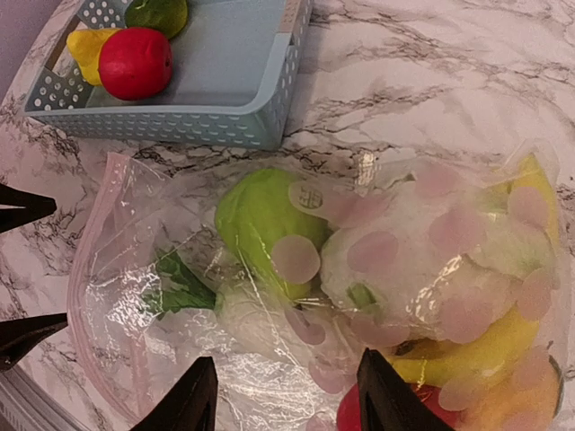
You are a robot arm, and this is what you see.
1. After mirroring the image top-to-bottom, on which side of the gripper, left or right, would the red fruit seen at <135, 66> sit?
Left
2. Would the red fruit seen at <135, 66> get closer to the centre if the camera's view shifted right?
No
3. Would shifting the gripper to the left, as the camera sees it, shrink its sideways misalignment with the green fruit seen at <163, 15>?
Yes
